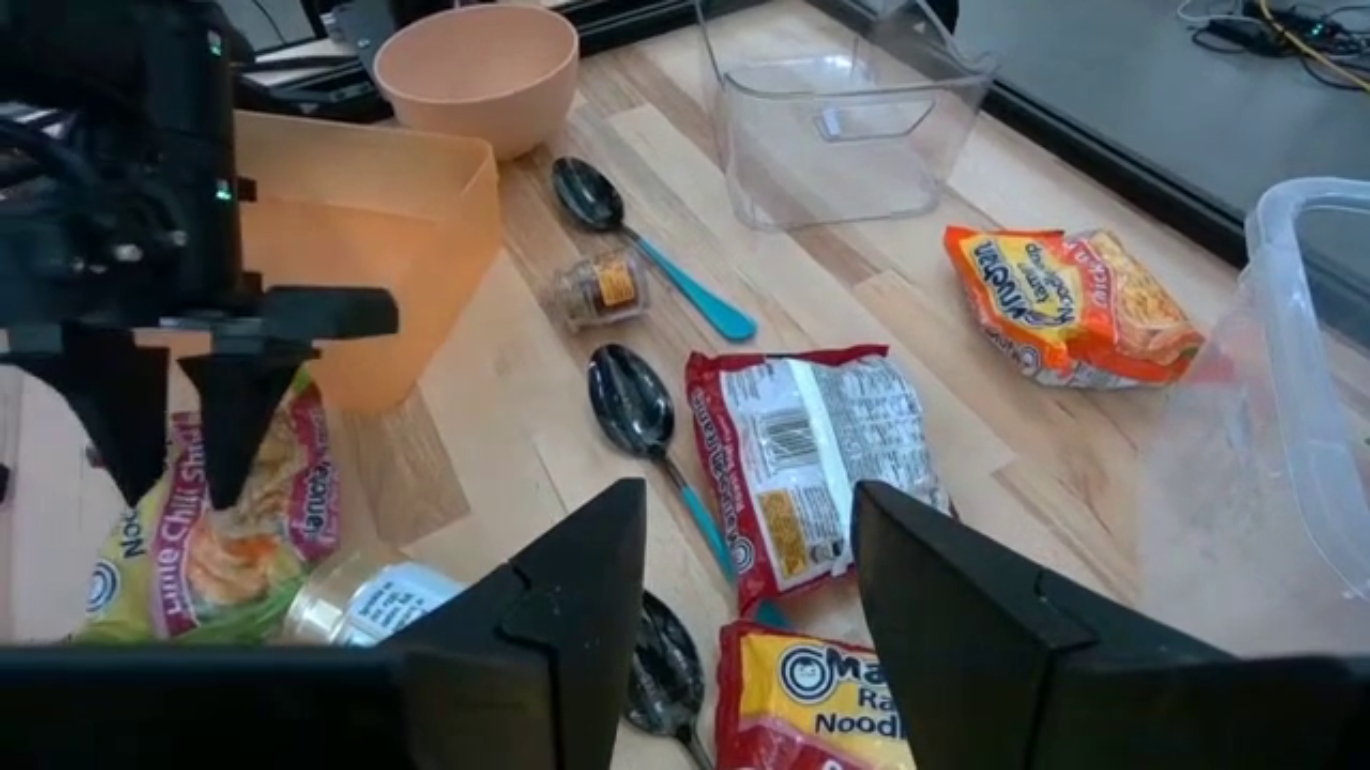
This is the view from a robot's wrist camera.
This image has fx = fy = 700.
Q1. The ramen packet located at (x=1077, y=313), the small spice jar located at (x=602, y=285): which is bigger in real life?
A1. the ramen packet

Q2. quick one: does the small spice jar move right or left to get to the ramen packet?
A2. right

